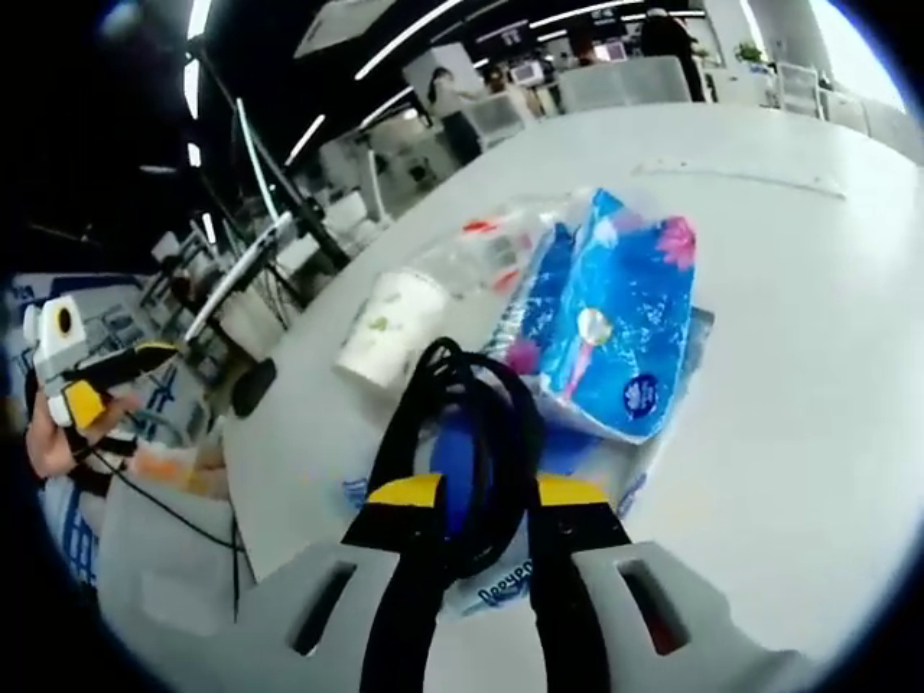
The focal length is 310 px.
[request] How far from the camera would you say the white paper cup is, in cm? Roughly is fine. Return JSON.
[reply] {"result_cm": 20}
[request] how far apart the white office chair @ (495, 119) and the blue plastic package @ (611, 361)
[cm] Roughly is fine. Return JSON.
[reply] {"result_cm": 250}
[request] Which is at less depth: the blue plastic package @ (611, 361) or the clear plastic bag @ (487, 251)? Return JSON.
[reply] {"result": "blue plastic package"}
